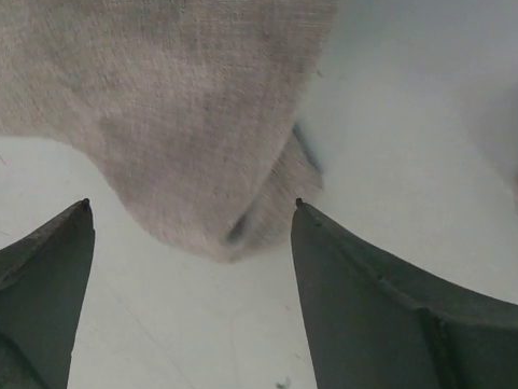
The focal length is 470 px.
Are my fingertips within 18 cm of the cloth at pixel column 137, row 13? -> yes
